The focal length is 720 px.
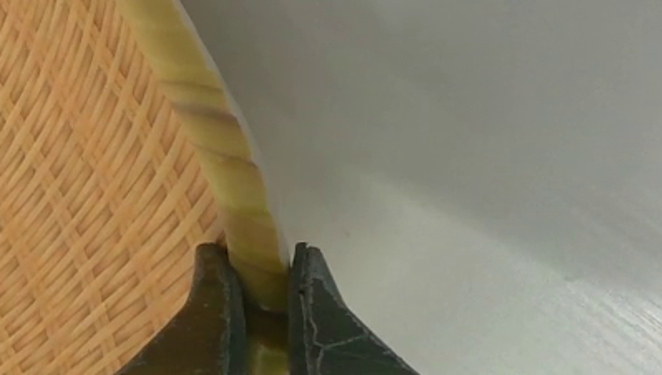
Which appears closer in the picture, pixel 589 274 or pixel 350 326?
pixel 350 326

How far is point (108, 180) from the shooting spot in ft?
0.616

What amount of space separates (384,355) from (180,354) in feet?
0.083

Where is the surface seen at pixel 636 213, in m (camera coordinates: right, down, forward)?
(0.056, 0.005, 0.136)

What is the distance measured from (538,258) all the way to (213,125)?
7.2 cm

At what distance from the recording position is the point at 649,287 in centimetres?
14.0

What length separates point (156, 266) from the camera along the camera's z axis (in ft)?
0.591

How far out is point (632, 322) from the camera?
145 mm

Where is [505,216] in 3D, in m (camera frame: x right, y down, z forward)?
(0.036, 0.006, 0.151)

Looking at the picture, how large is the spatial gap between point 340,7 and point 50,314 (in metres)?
0.139

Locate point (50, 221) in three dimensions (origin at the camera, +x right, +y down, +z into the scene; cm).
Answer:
(-8.5, 1.0, 21.2)

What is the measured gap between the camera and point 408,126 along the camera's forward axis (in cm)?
15.5

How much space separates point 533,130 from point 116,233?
11.1 centimetres

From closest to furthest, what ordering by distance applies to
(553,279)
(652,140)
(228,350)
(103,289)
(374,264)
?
(228,350) < (652,140) < (553,279) < (374,264) < (103,289)

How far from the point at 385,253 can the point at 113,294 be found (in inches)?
3.13

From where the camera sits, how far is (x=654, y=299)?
14.1cm

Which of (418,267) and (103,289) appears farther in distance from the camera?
(103,289)

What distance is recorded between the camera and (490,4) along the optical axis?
136mm

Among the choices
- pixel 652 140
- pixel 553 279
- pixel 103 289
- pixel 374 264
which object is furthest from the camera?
pixel 103 289

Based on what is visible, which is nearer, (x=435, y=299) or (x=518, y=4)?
(x=518, y=4)

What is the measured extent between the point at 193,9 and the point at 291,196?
5.3 cm

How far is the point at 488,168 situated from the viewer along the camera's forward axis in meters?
0.149

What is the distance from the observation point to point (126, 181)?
0.182 metres
